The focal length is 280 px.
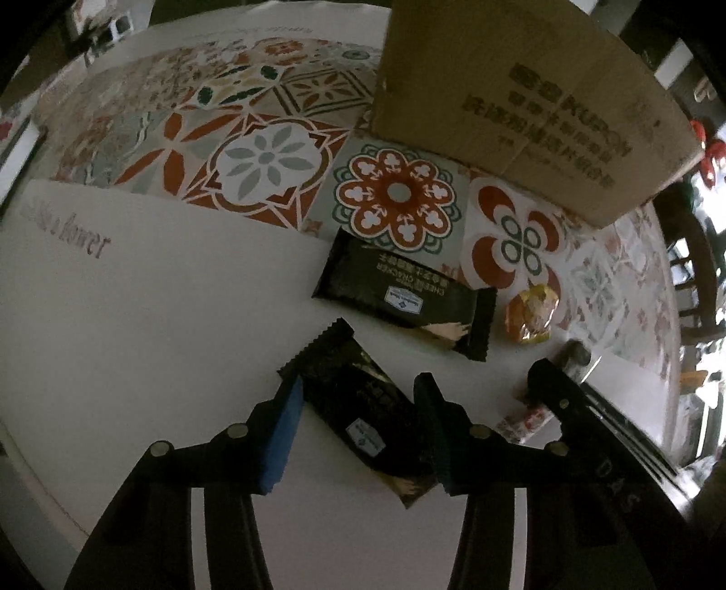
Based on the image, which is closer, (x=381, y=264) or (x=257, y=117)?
(x=381, y=264)

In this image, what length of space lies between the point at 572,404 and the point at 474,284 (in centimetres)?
8.6

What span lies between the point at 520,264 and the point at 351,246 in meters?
0.111

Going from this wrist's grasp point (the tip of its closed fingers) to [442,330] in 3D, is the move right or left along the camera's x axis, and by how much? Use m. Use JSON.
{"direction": "right", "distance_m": 0.040}

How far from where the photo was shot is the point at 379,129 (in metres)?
0.159

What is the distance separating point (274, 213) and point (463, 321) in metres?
0.117

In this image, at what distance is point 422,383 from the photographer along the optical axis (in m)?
0.107

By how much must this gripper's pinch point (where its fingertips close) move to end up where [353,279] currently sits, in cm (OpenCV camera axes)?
(-0.3, -4.8, 0.1)

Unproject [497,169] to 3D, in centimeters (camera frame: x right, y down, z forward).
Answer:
(9.9, -10.1, 16.6)

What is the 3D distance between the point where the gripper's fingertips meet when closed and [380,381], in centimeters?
1.7

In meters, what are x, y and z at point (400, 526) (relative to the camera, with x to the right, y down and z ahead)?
(0.021, 0.111, 0.110)

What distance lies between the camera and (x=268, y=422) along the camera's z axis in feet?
0.266

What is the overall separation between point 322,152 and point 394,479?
190mm

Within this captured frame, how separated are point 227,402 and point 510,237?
7.61 inches

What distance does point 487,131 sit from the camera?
13.7 centimetres

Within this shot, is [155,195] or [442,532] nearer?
[442,532]

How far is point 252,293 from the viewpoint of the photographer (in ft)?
0.437

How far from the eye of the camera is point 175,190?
0.144m

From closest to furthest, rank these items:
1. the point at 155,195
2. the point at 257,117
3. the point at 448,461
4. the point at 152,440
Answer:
the point at 448,461 → the point at 152,440 → the point at 155,195 → the point at 257,117

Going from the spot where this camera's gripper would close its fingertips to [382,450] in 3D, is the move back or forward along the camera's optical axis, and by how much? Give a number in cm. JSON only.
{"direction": "back", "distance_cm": 2.3}

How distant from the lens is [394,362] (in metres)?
0.131

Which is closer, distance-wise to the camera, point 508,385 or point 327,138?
point 508,385

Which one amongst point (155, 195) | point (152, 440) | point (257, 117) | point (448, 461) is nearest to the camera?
point (448, 461)

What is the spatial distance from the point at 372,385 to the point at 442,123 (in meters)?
0.158

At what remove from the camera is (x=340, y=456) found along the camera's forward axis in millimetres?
117

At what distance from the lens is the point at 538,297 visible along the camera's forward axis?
0.432ft

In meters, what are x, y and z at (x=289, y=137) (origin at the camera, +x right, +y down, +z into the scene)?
(-0.049, -0.120, 0.164)
